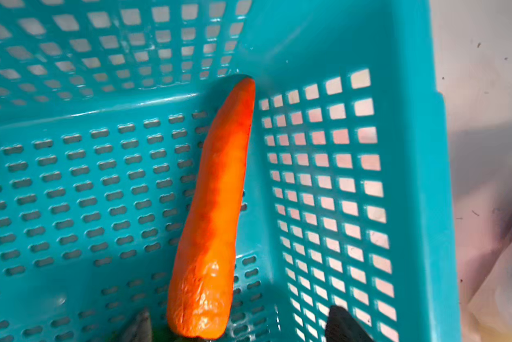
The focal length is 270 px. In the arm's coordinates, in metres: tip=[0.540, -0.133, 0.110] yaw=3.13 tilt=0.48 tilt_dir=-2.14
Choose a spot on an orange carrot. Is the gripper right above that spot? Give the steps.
Orange carrot: pixel (213, 215)
Spot straight below the gripper: (207, 254)
Error right in the image ~ 0.004 m
Error up in the image ~ 0.019 m
Image right, in the arm's axes = (cos(yaw), sin(yaw)) = (cos(3.13), sin(3.13)) = (-1.000, 0.012)
Image up, in the arm's axes = (-sin(yaw), cos(yaw)) = (-0.012, -1.000)
Move = error right * image right + error up * image up = 0.004 * (-1.000, 0.012) + 0.019 * (-0.012, -1.000) = (-0.004, -0.019) m
New position = tip + move = (0.540, -0.133) + (-0.004, -0.019) = (0.536, -0.152) m
Distance to move = sqrt((-0.004)**2 + (-0.019)**2) = 0.019 m
Lined up (within 0.02 m)? 0.019 < 0.02, so yes
